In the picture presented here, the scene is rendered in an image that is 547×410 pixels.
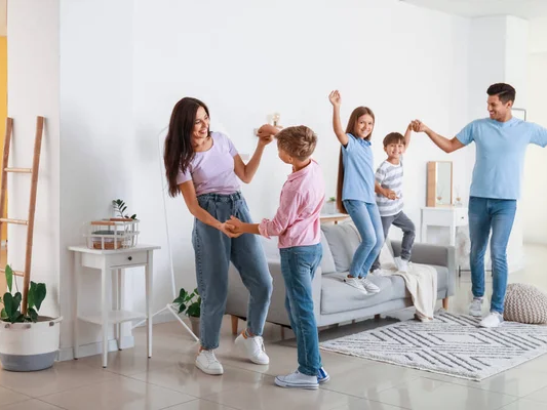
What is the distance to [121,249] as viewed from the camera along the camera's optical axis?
14.3 ft

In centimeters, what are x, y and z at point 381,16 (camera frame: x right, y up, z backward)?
(110, 192, -785)

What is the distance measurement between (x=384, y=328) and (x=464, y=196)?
414 cm

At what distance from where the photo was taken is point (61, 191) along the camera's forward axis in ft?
14.4

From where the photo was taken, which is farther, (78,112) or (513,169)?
(513,169)

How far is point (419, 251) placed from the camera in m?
6.22

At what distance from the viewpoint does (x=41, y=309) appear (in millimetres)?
4544

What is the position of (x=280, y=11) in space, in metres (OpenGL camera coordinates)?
(0.06, 1.66, -6.62)

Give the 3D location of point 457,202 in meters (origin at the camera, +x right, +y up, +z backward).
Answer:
(2.13, 0.03, -8.93)

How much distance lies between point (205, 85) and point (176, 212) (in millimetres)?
1015

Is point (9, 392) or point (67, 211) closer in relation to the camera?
point (9, 392)

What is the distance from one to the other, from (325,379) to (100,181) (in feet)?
5.82

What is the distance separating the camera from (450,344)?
4.87 m

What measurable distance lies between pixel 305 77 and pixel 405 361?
3.25 m

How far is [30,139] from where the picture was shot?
14.9ft

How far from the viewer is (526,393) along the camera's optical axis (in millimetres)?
3850

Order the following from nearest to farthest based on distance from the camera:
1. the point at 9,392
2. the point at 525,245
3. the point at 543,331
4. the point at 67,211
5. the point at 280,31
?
the point at 9,392
the point at 67,211
the point at 543,331
the point at 280,31
the point at 525,245

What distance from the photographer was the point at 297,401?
365 cm

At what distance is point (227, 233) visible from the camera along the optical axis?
383cm

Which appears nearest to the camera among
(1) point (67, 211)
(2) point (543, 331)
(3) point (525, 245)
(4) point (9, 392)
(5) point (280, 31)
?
(4) point (9, 392)

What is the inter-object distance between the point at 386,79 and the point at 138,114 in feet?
11.0

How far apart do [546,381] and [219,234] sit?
1895 mm

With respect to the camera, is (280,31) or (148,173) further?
(280,31)
